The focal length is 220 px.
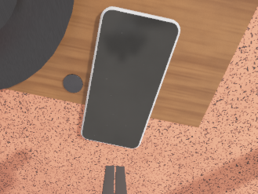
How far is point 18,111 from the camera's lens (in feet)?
0.834

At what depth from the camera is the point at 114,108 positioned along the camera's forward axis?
24.4 centimetres

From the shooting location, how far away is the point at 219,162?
29.2cm

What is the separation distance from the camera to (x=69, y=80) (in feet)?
0.767

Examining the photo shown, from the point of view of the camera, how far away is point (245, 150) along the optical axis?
28.3 cm

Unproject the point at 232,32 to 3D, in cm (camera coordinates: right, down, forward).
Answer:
(9.3, -5.8, 21.8)

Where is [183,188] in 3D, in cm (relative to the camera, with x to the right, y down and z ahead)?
(7.5, 12.8, 31.5)

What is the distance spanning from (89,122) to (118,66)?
0.076m

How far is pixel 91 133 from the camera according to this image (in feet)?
0.851

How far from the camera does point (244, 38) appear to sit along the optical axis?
221 millimetres

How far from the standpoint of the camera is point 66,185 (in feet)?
1.028

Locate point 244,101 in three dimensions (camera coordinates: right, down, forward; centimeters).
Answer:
(12.2, 0.6, 25.2)

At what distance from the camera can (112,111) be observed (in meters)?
0.246
